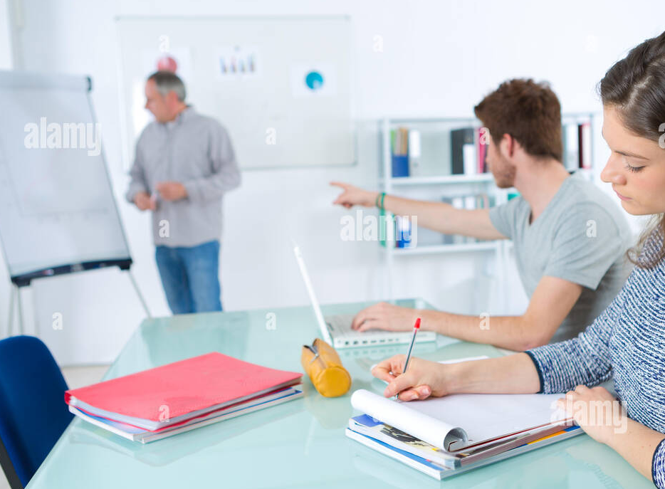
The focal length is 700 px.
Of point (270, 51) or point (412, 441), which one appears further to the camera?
point (270, 51)

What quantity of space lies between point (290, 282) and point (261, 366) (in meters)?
3.07

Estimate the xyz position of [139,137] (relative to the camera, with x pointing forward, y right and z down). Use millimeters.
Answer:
(3886, -1043, -583)

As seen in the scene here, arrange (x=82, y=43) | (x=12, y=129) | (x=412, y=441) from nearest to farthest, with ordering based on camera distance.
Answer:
(x=412, y=441), (x=12, y=129), (x=82, y=43)

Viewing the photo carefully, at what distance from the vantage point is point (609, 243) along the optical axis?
1796 millimetres

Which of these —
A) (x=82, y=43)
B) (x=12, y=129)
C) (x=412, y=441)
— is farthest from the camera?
(x=82, y=43)

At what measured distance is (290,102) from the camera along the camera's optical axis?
14.7ft

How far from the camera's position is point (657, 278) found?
1132 mm

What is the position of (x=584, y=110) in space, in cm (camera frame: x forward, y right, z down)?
(456, 168, -89)

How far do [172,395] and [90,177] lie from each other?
2.55m

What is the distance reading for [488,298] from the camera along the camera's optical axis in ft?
14.9

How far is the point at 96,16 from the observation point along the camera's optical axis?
4280 mm

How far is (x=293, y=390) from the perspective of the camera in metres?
1.37

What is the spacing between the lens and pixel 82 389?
1.37 meters

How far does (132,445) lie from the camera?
117 centimetres

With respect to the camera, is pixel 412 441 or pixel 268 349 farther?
pixel 268 349

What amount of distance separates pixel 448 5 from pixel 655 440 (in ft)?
13.2

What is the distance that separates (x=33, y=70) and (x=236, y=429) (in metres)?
3.73

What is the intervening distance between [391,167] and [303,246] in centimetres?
76

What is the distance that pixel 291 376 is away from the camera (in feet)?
4.52

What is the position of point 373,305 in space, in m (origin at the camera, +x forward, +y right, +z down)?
(2.06, 0.12, 0.18)

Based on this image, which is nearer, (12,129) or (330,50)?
(12,129)

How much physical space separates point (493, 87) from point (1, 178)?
9.76 ft
